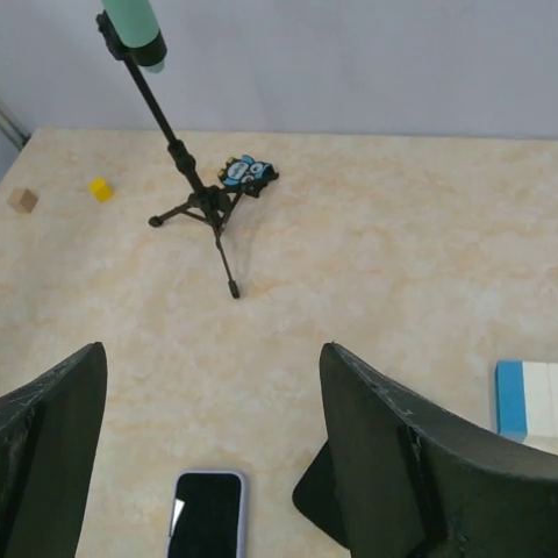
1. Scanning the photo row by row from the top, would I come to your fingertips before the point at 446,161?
no
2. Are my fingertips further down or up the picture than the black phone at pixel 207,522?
up
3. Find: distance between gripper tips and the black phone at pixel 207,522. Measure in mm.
390
